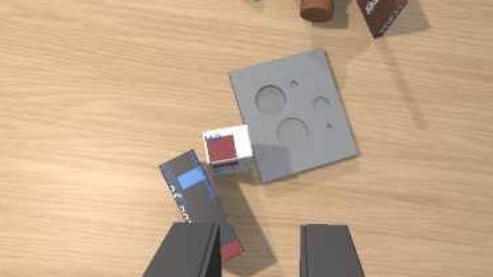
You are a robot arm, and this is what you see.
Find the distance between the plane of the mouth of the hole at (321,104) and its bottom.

Around 0.004 metres.

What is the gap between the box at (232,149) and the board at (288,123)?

Around 0.005 metres.

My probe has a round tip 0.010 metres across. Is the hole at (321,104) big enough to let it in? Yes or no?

Yes.

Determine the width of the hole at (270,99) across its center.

Around 0.028 metres.

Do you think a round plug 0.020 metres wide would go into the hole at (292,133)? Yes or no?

Yes.

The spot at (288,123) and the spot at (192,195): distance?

Around 0.120 metres.

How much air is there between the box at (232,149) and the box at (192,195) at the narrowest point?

Around 0.004 metres.

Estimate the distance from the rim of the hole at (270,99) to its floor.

Around 0.006 metres.

